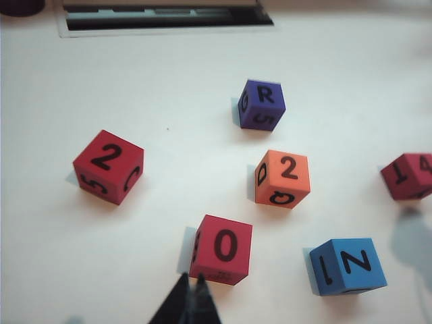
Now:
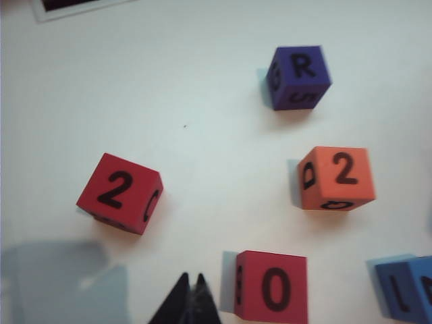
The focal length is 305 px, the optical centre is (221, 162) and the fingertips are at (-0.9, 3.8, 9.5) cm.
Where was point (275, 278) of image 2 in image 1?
[226, 236]
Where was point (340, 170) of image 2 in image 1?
[285, 168]
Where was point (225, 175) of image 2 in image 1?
[195, 169]
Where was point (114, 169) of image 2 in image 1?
[108, 142]
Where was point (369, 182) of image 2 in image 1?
[306, 179]
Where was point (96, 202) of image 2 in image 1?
[89, 163]
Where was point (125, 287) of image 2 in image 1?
[100, 244]
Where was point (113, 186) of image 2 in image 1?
[105, 154]
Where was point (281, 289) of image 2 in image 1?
[229, 245]
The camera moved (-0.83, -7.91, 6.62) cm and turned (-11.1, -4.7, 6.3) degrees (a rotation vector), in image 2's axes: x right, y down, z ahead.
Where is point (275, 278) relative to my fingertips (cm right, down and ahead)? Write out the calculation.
Match in image 1: (226, 236)
Lens distortion: small
Corrected for the turn = (226, 236) rotated by (11.1, 4.7, -6.3) degrees = (255, 174)
Shift in y = 174 - 278 = -104 px
Pixels from centre = 174 - 162 = 12 px
Depth = (focal length · move down - pixels from centre · move ahead) / shift = (305 · (-7.91) - 12 · 6.62) / (-104) = (-2412.55 - 79.44) / (-104) = -2491.99 / (-104) = 24.0 cm
Right of the camera = (x - centre x) · depth / focal length = (275 - 221) · 24.0 / 305 = 4.2 cm
Down from the camera = (y - centre y) · depth / focal length = (278 - 162) · 24.0 / 305 = 9.1 cm
From the fingertips = (right, down, depth) - fingertips = (4.2, 9.1, 24.0) - (-0.9, 3.8, 9.5) = (5.1, 5.3, 14.5) cm
Between the fingers? no
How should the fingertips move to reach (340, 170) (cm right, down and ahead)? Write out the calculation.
Match in image 1: (285, 168)
Lens distortion: small
Corrected for the turn = (285, 168) rotated by (11.1, 4.7, -6.3) degrees = (310, 99)
Shift in y = 99 - 170 = -71 px
Pixels from centre = 99 - 162 = -63 px
Depth = (focal length · move down - pixels from centre · move ahead) / shift = (305 · (-7.91) - (-63) · 6.62) / (-71) = (-2412.55 - (-417.06)) / (-71) = -1995.49 / (-71) = 28.1 cm
Right of the camera = (x - centre x) · depth / focal length = (340 - 221) · 28.1 / 305 = 11.0 cm
Down from the camera = (y - centre y) · depth / focal length = (170 - 162) · 28.1 / 305 = 0.7 cm
From the fingertips = (right, down, depth) - fingertips = (11.0, 0.7, 28.1) - (-0.9, 3.8, 9.5) = (11.9, -3.1, 18.6) cm
Between the fingers? no
